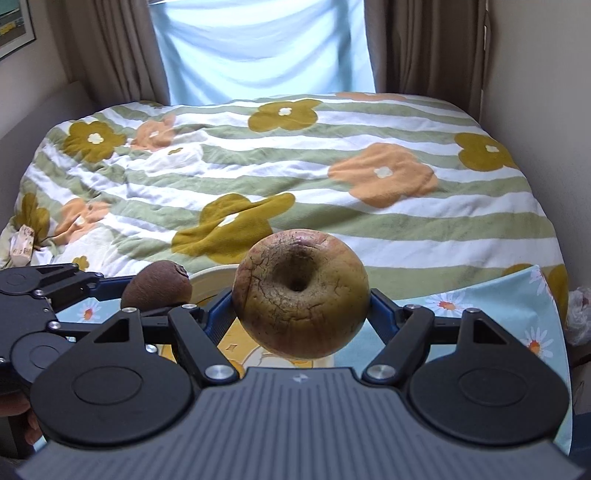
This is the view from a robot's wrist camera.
For the wrinkled brown apple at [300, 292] to get to the brown kiwi, it must be dragged across the image to the left.
In terms of distance from the viewer, the brown kiwi is, compared with the wrinkled brown apple, farther.
